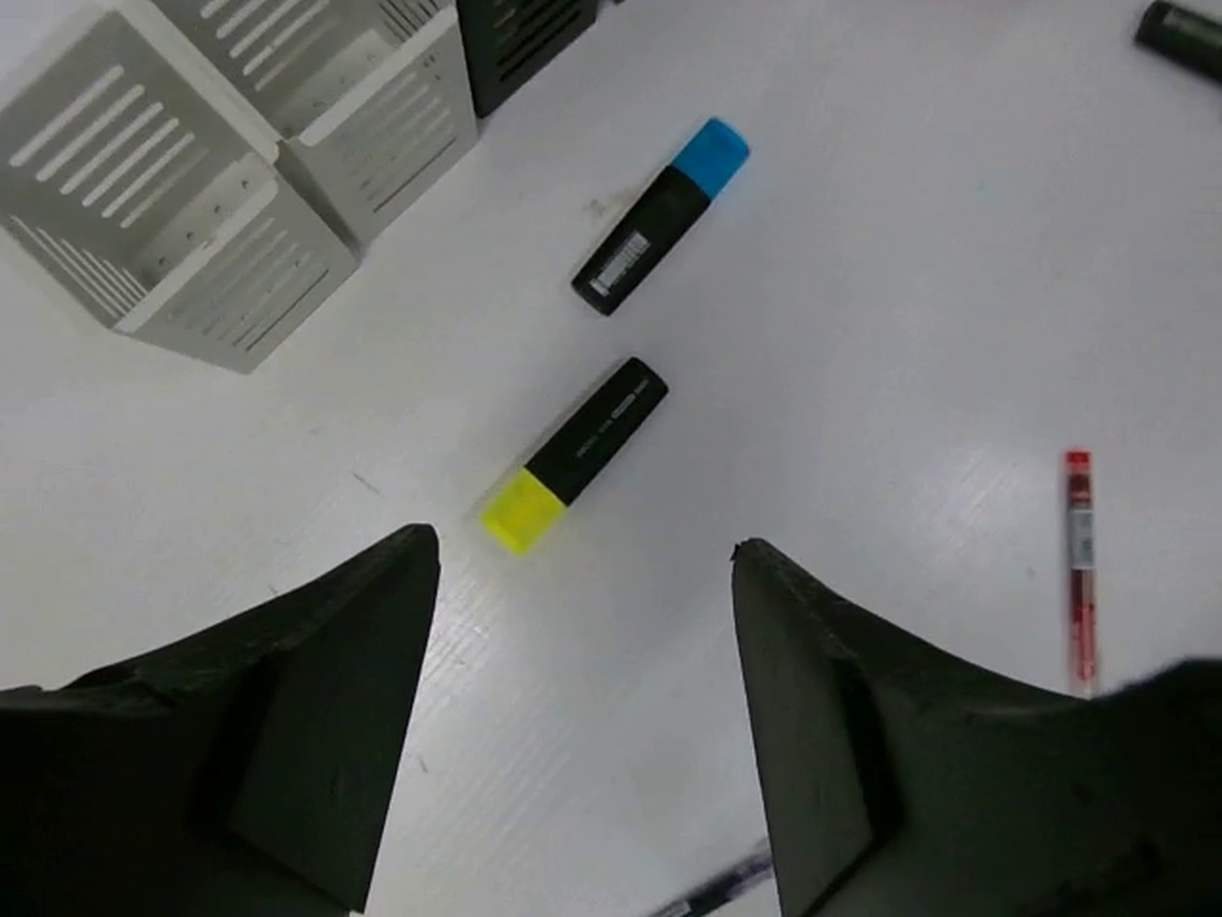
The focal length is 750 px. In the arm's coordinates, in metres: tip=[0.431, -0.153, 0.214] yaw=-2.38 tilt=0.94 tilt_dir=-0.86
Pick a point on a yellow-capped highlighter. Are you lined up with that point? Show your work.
Yellow-capped highlighter: at (562, 469)
Going straight down, the gripper lands at: (567, 526)
Gap right in the picture ≈ -0.003 m
Gap up in the picture ≈ 0.026 m
Picture right, in the arm's axes = (cos(yaw), sin(yaw)) = (cos(-2.38), sin(-2.38)) = (-0.724, -0.690)
Picture up, in the arm's axes = (-sin(yaw), cos(yaw)) = (0.690, -0.724)
Move = gap right × picture right + gap up × picture up = -0.003 × (-0.724, -0.690) + 0.026 × (0.690, -0.724) = (0.020, -0.017) m
Target = tip + move = (0.431, -0.153) + (0.020, -0.017) = (0.451, -0.170) m
Distance to move = √(0.020² + (-0.017)²) = 0.026 m
Lined up (within 0.02 m)? 0.026 ≥ 0.02, so no
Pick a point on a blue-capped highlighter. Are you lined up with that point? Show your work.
Blue-capped highlighter: at (701, 170)
Going straight down, the gripper lands at: (567, 526)
Gap right in the picture ≈ 0.060 m
Gap up in the picture ≈ 0.165 m
Picture right, in the arm's axes = (cos(yaw), sin(yaw)) = (cos(-2.38), sin(-2.38)) = (-0.724, -0.690)
Picture up, in the arm's axes = (-sin(yaw), cos(yaw)) = (0.690, -0.724)
Move = gap right × picture right + gap up × picture up = 0.060 × (-0.724, -0.690) + 0.165 × (0.690, -0.724) = (0.070, -0.161) m
Target = tip + move = (0.431, -0.153) + (0.070, -0.161) = (0.501, -0.314) m
Distance to move = √(0.070² + (-0.161)²) = 0.176 m
Lined up (within 0.02 m)? 0.176 ≥ 0.02, so no
